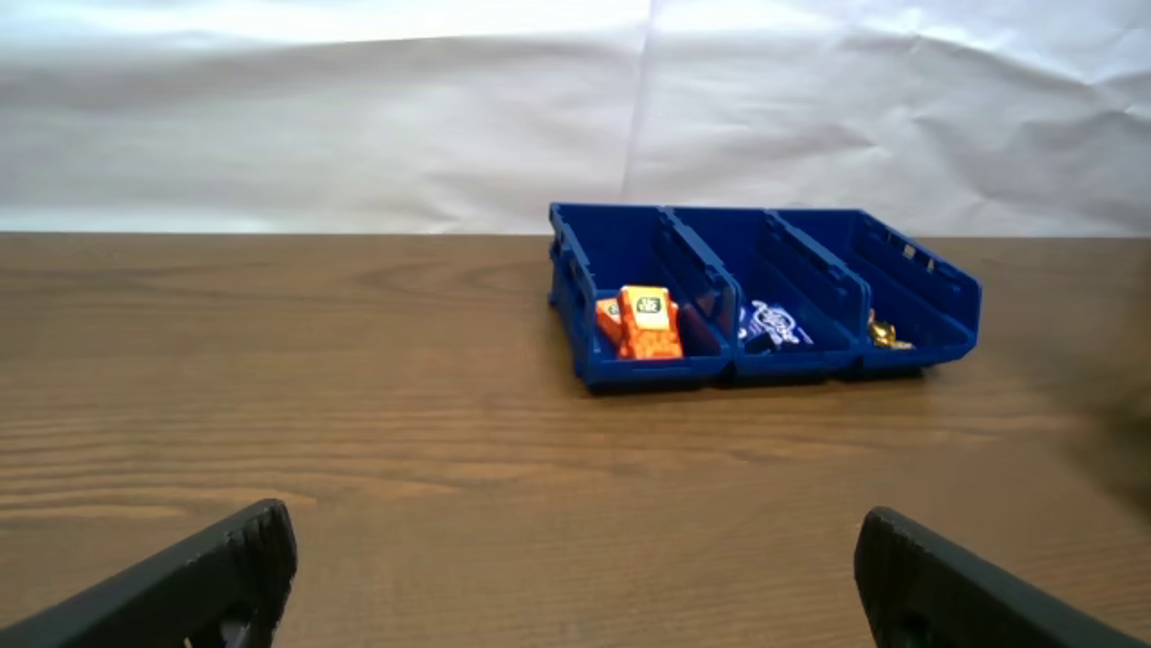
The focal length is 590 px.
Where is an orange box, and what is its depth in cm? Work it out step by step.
Position in the image: (650, 312)
Edge pixels: (621, 323), (677, 321)
Apparent size = √((677 − 621)² + (323 − 321)²) = 56 px
Real size ≈ 4.0 cm
Distance from the camera = focal length × real size ÷ apparent size = 590 × 4.0 ÷ 56 = 42.1 cm
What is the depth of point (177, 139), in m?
0.522
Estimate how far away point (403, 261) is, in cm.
55.2
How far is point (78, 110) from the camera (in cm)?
49.9
